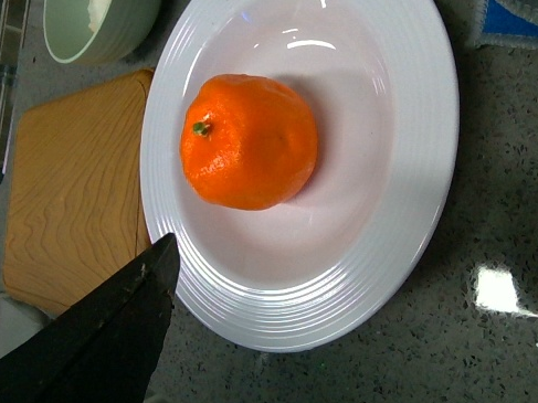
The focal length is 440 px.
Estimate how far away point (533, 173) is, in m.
0.177
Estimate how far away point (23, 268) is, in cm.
45.2
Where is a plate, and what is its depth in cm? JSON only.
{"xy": [315, 9], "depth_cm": 23.7}
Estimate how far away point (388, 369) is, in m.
0.206
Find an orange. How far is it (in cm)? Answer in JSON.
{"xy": [249, 147], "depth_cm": 20.1}
